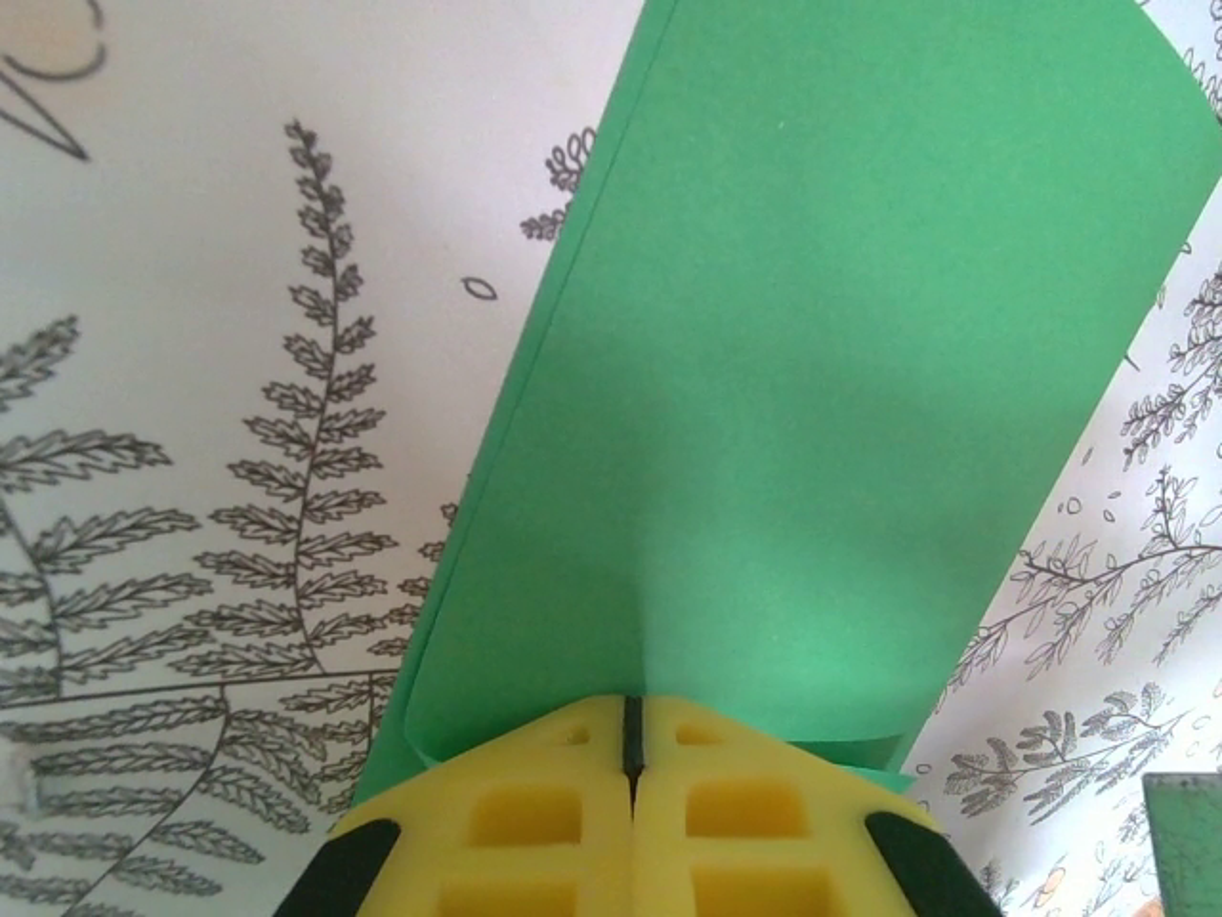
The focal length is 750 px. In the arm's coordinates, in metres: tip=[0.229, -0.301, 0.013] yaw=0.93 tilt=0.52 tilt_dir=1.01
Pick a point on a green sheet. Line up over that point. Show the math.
Green sheet: pixel (871, 239)
Spot straight below the gripper: (626, 725)
Offset right in the picture ≈ 0.033 m
Offset up in the picture ≈ 0.057 m
Picture right, in the arm's axes = (cos(yaw), sin(yaw)) = (cos(0.93), sin(0.93)) = (0.598, 0.802)
Picture up, in the arm's axes = (-sin(yaw), cos(yaw)) = (-0.802, 0.598)
Move = offset right × picture right + offset up × picture up = 0.033 × (0.598, 0.802) + 0.057 × (-0.802, 0.598) = (-0.026, 0.061) m
Goal = tip + move = (0.229, -0.301) + (-0.026, 0.061) = (0.203, -0.240) m
Distance to move = √((-0.026)² + 0.061²) = 0.066 m
Lined up to begin with (within 0.02 m)? 0.066 ≥ 0.02, so no
